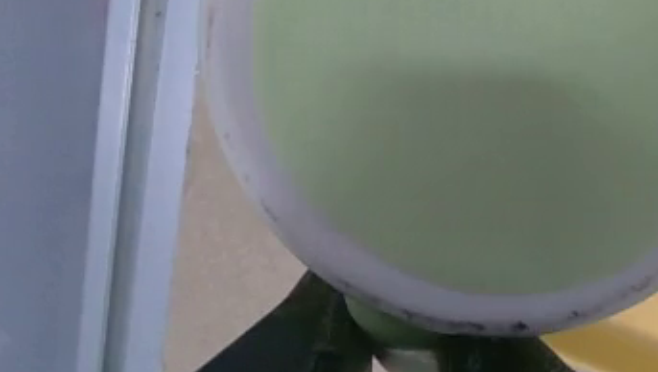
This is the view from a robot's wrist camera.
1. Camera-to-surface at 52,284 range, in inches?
11.7in
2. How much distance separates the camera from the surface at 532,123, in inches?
3.1in
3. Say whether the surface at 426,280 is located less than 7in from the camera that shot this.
yes
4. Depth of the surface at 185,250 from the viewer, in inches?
9.6in
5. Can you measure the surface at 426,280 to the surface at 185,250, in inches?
6.5in
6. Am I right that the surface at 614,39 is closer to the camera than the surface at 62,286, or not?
yes
